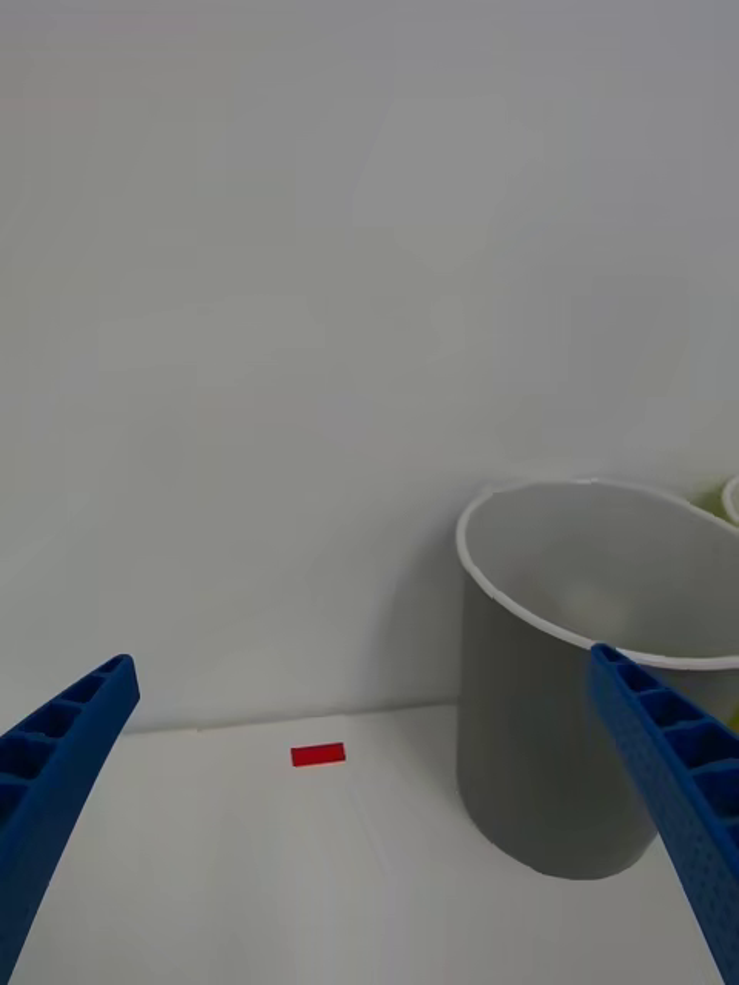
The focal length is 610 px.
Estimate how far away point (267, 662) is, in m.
0.511
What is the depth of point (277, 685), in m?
0.524
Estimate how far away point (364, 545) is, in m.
0.475
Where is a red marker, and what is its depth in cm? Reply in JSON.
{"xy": [317, 756], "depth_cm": 51.1}
